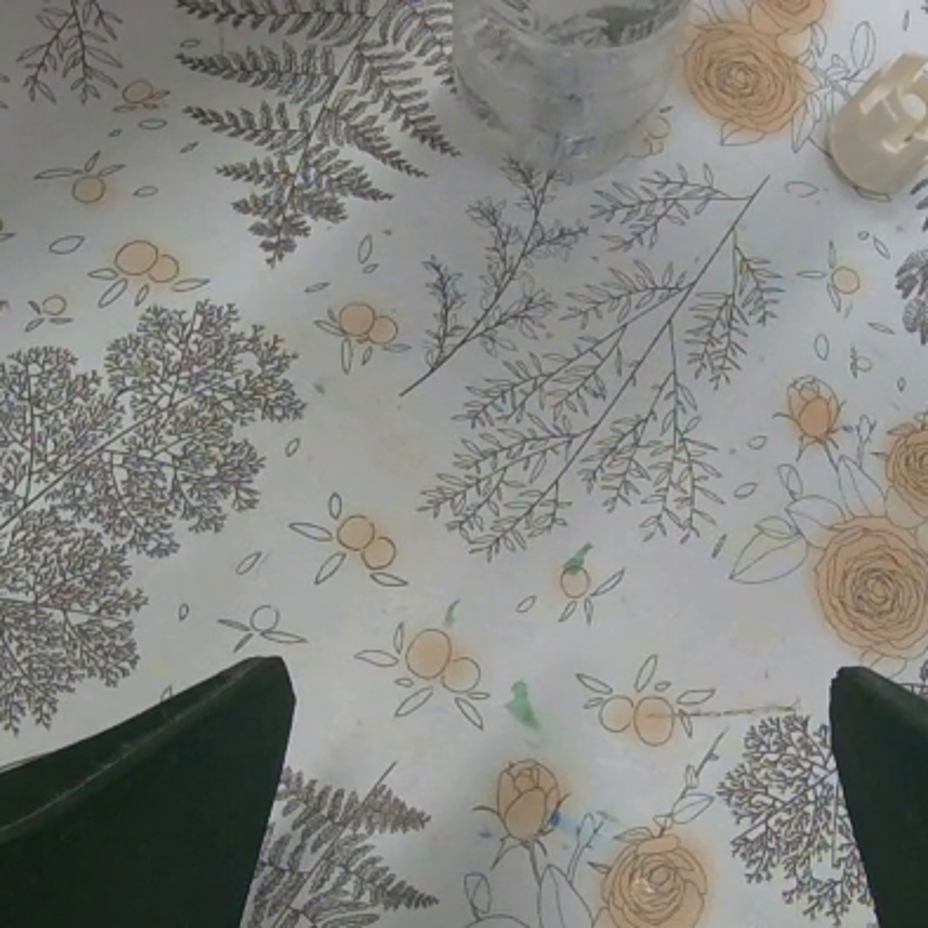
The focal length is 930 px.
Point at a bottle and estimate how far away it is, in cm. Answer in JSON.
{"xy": [566, 76], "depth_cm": 25.2}
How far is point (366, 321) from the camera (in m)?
0.254
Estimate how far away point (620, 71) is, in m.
0.248
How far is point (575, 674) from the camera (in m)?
0.241
